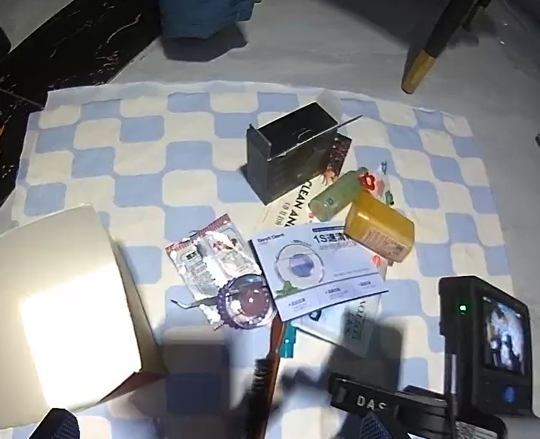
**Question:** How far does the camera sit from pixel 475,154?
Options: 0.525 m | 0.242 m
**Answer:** 0.525 m

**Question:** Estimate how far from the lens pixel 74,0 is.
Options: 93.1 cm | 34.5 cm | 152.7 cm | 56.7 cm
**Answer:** 56.7 cm

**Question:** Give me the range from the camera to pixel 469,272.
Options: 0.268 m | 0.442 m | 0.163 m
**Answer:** 0.442 m

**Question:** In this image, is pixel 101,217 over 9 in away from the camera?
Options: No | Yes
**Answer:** Yes

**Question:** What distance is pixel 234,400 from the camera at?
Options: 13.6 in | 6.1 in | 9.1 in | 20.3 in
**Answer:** 13.6 in

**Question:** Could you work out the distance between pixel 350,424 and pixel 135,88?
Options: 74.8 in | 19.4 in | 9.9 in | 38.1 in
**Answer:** 19.4 in

